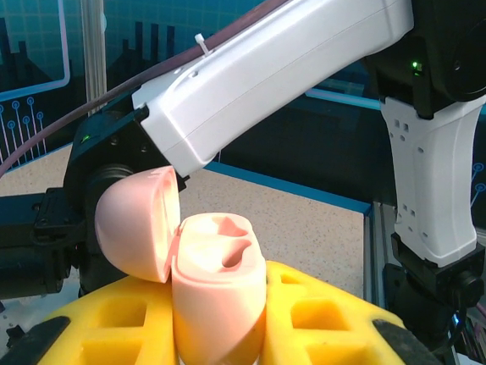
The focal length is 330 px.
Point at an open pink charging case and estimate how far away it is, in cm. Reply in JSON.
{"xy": [215, 284], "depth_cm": 6.1}
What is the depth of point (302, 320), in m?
0.068
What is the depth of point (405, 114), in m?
0.273
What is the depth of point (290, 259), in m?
0.528
